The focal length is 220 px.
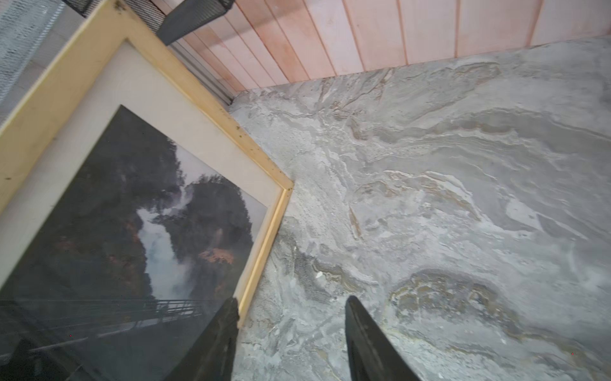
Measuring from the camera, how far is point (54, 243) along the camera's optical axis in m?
0.162

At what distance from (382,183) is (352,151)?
0.264 ft

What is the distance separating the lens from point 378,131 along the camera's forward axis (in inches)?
14.77

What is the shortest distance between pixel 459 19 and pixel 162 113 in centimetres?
39.4

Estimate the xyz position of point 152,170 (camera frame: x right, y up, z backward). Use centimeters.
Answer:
(-15.9, 1.9, -21.1)

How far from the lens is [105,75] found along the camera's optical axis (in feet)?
0.513

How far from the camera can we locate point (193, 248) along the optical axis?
275mm

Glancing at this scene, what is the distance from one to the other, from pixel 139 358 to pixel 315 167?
1.163ft

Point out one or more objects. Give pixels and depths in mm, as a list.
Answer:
- white mat [184, 124]: 224 mm

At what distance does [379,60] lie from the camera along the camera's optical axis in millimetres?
402

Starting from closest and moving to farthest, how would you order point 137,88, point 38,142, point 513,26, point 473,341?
1. point 38,142
2. point 137,88
3. point 473,341
4. point 513,26

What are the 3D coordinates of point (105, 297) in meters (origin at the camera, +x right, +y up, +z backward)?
(-0.199, -0.100, -0.201)

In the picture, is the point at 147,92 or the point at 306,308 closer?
the point at 147,92

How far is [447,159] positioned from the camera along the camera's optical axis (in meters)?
0.306

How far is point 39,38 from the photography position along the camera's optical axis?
37.5 centimetres

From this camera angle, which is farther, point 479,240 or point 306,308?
point 306,308

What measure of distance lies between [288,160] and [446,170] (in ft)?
0.923

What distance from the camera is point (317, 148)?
1.418ft
